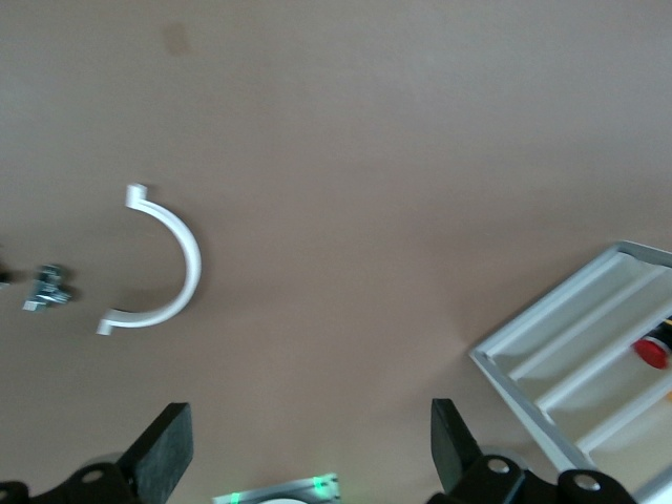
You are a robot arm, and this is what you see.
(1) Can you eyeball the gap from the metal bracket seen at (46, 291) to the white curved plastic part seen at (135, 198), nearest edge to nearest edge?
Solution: About 4 centimetres.
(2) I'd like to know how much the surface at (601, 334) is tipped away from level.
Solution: About 80 degrees.
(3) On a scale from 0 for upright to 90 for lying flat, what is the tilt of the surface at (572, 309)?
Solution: About 44 degrees.
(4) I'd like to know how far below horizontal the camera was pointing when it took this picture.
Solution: About 71 degrees.
